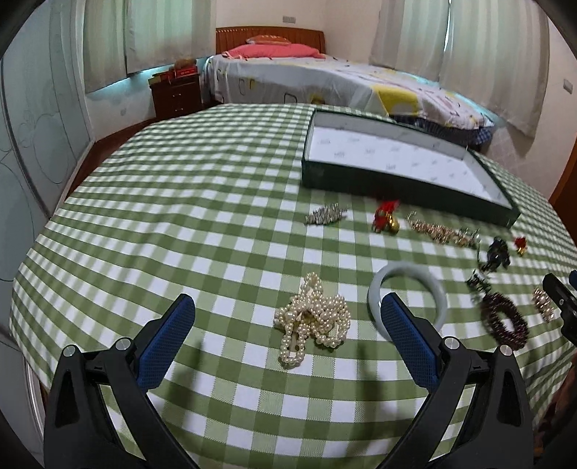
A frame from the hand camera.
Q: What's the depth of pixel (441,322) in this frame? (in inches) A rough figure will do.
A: I'd say 5 in.
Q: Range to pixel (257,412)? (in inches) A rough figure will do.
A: Around 4 in.
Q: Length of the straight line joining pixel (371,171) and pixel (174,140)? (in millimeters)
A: Roughly 338 mm in a straight line.
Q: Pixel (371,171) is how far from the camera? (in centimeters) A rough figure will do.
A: Around 21 cm.
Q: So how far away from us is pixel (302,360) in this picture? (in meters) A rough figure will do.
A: About 0.12 m from the camera.
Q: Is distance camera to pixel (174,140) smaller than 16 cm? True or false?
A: false
